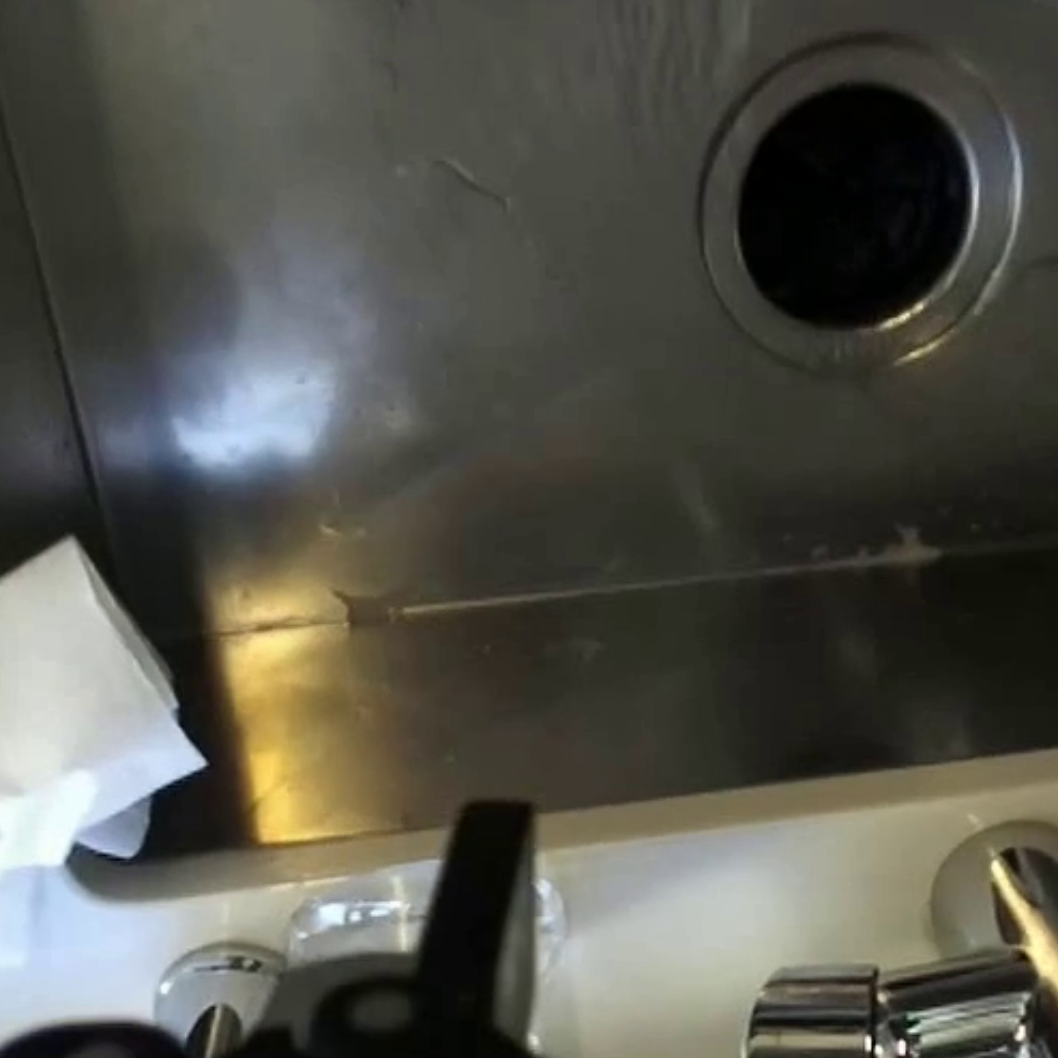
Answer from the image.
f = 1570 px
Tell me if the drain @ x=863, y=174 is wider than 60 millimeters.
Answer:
yes
